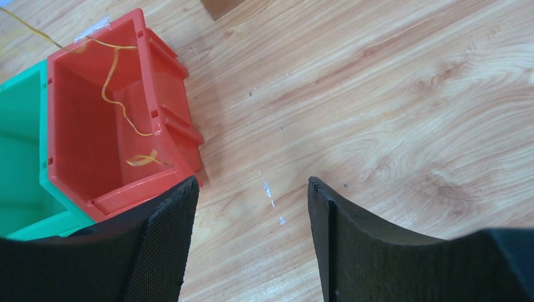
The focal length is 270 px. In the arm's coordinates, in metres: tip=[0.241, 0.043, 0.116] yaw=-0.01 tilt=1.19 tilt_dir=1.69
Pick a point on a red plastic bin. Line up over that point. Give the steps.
Red plastic bin: pixel (95, 141)
Going straight down, the gripper lands at: (295, 204)
Gap right in the image ~ -0.210 m
Gap up in the image ~ 0.070 m
Image right, in the arm's axes = (cos(yaw), sin(yaw)) = (cos(-0.01), sin(-0.01)) = (1.000, -0.010)
Image up, in the arm's axes = (-sin(yaw), cos(yaw)) = (0.010, 1.000)
Move = gap right * image right + gap up * image up = -0.210 * (1.000, -0.010) + 0.070 * (0.010, 1.000) = (-0.209, 0.072) m
Target = tip + move = (0.241, 0.043) + (-0.209, 0.072) = (0.032, 0.115) m
Distance to move = sqrt((-0.209)**2 + 0.072**2) = 0.221 m
Lined up to begin with (within 0.02 m)? 0.221 >= 0.02, so no
